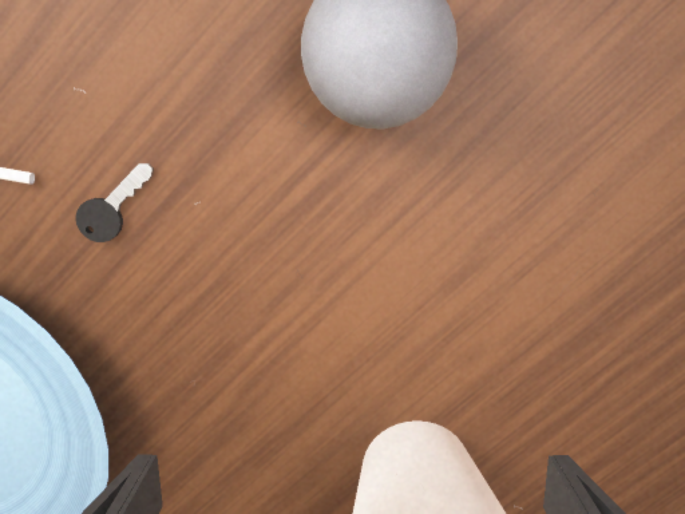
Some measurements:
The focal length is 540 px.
Of the ball near (379, 58) and the key near (110, 208), the shallower in depth is the ball.
Looking at the surface at (214, 299) and the surface at (369, 54), the camera sits closer to the surface at (369, 54).
The distance from the camera to the surface at (372, 486) comes out to 25.7cm.
Between the surface at (88, 98) and the surface at (60, 441), the object deeper in the scene is the surface at (60, 441).
